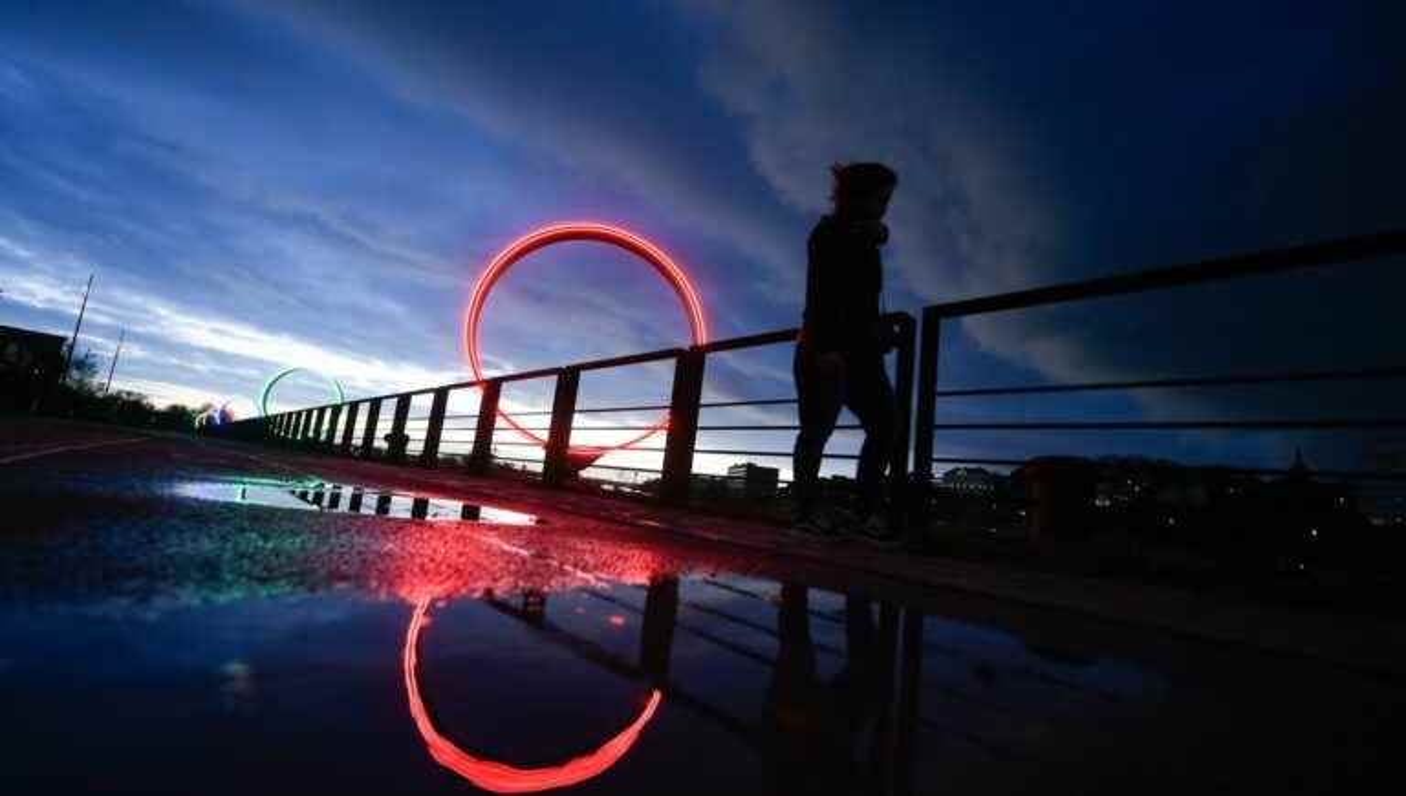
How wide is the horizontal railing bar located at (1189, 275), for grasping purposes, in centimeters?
7.2 centimeters.

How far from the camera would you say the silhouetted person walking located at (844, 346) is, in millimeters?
3728 millimeters.

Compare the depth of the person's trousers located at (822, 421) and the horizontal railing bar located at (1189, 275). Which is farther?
The person's trousers.

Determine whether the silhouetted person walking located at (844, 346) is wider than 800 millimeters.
No.

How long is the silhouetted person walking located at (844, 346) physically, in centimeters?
178.8 centimeters.

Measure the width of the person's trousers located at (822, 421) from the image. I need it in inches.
17.8 inches.

